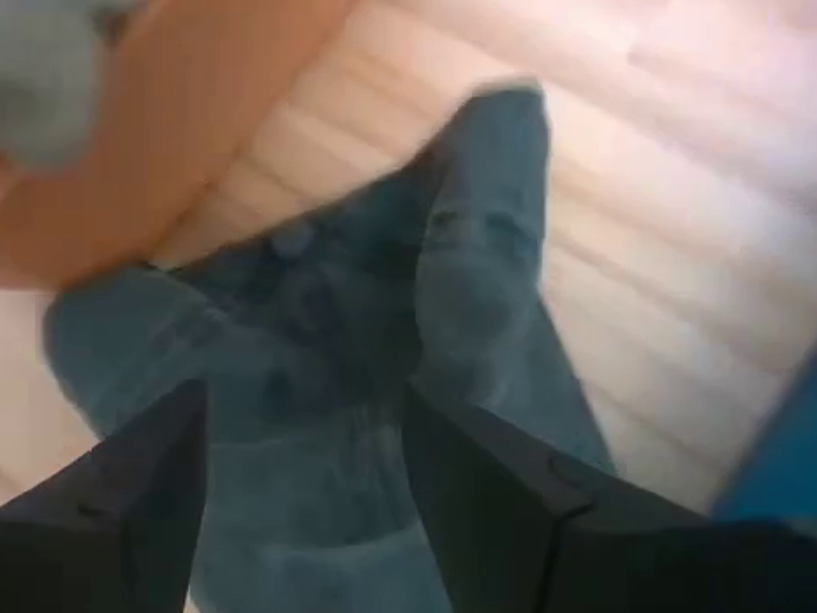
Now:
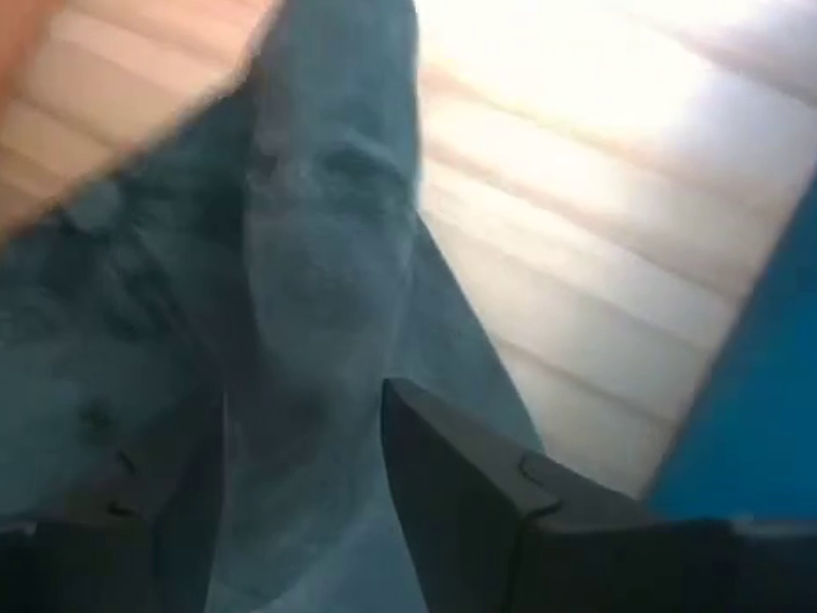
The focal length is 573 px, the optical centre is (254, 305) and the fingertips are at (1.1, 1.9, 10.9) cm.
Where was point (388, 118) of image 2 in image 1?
[526, 200]
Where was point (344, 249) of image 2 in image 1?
[495, 279]
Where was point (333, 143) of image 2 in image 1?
[495, 210]
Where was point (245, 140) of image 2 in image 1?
[409, 205]
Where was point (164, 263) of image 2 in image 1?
[333, 286]
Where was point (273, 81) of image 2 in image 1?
[456, 163]
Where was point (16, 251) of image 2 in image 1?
[228, 264]
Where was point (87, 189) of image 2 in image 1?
[288, 227]
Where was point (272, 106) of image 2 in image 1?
[456, 183]
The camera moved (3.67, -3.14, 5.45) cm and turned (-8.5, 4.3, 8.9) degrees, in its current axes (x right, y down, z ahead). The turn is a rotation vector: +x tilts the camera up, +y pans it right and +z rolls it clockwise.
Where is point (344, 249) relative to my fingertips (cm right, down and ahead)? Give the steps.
In image 1: (495, 279)
Lens distortion: small
With the camera's turn undone = (495, 279) rotated by (8.5, -4.3, -8.9) degrees = (437, 161)
Disparity in x = 437 - 344 = 93 px
Pixels from centre = 437 - 254 = 183 px
Depth = (focal length × move right - pixels from centre × move ahead) / disparity = (573 × 3.67 - 183 × 5.45) / 93 = (2102.91 - 997.35) / 93 = 1105.56 / 93 = 11.9 cm
Right of the camera = (x - centre x) × depth / focal length = (344 - 254) × 11.9 / 573 = 1.9 cm
Down from the camera = (y - centre y) × depth / focal length = (249 - 305) × 11.9 / 573 = -1.2 cm
Offset = (right, down, depth) - fingertips = (1.9, -1.2, 11.9) - (1.1, 1.9, 10.9) = (0.8, -3.1, 1.0) cm
If I closed now, would that point be between the fingertips? no
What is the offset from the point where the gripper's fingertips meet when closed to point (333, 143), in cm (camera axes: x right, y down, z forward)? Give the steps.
In image 1: (495, 210)
Lens distortion: small
With the camera's turn undone = (495, 210) rotated by (8.5, -4.3, -8.9) degrees = (430, 90)
Disparity in x = 430 - 333 = 97 px
Pixels from centre = 430 - 254 = 176 px
Depth = (focal length × move right - pixels from centre × move ahead) / disparity = (573 × 3.67 - 176 × 5.45) / 97 = (2102.91 - 959.2) / 97 = 1143.71 / 97 = 11.8 cm
Right of the camera = (x - centre x) × depth / focal length = (333 - 254) × 11.8 / 573 = 1.6 cm
Down from the camera = (y - centre y) × depth / focal length = (143 - 305) × 11.8 / 573 = -3.3 cm
Offset = (right, down, depth) - fingertips = (1.6, -3.3, 11.8) - (1.1, 1.9, 10.9) = (0.5, -5.2, 0.9) cm
If I closed now, would that point be between the fingertips? no
